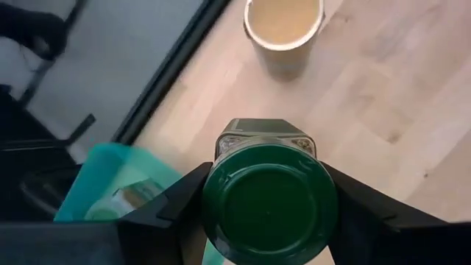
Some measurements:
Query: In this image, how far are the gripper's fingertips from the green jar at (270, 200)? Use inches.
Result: I'd put it at 1.3 inches.
